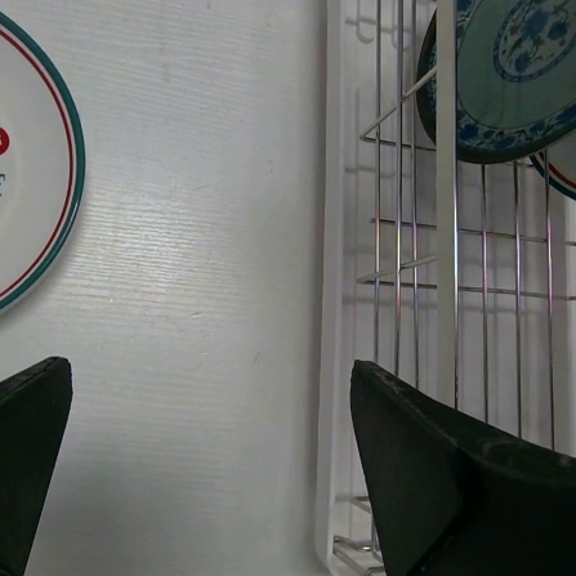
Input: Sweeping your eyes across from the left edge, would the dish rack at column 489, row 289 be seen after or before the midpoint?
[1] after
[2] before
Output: 1
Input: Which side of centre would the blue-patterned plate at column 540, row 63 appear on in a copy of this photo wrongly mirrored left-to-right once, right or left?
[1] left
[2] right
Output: 1
